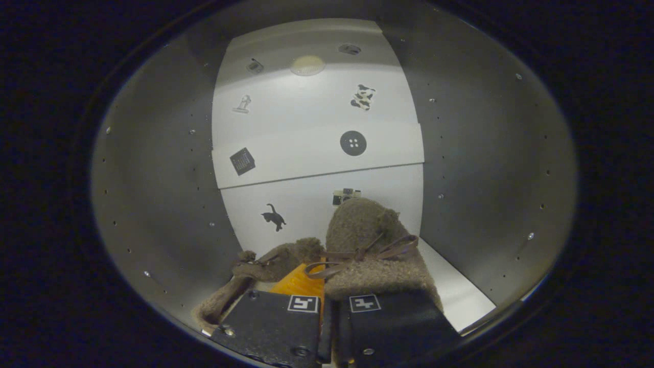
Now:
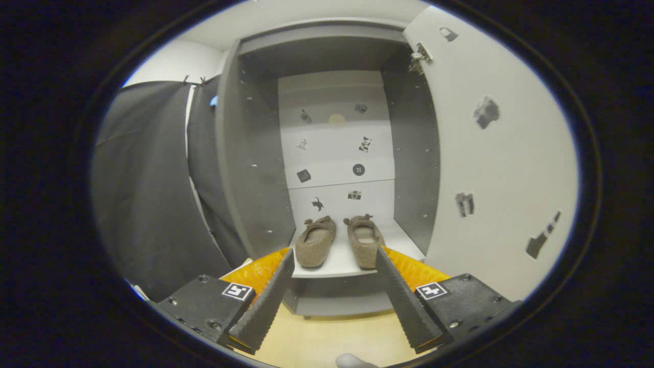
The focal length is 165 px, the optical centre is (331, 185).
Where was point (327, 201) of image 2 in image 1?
[291, 212]
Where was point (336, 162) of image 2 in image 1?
[308, 132]
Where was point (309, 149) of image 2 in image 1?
[254, 112]
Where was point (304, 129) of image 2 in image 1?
[250, 81]
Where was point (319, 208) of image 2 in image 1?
[277, 226]
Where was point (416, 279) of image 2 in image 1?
moved
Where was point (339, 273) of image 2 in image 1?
out of view
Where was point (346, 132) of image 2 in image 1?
[324, 78]
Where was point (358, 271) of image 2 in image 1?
out of view
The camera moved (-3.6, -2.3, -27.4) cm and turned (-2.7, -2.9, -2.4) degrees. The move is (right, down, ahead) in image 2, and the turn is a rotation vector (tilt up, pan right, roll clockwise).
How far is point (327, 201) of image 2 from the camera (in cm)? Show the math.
Match in image 1: (291, 212)
Lens distortion: small
Without the rotation = (291, 212) rotated by (2.7, 2.9, 2.4) degrees = (299, 202)
Shift in x = 299 - 327 = -28 px
Pixels from centre = 299 - 331 = -32 px
Depth = (focal length × move right - pixels from centre × move ahead) / shift = (165 × (-3.6) - (-32) × (-27.4)) / (-28) = (-594 - 876.8) / (-28) = -1470.8 / (-28) = 52.5 cm
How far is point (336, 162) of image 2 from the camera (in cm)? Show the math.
Match in image 1: (308, 132)
Lens distortion: too large to triangulate
Depth by eye ≈ 49.5 cm
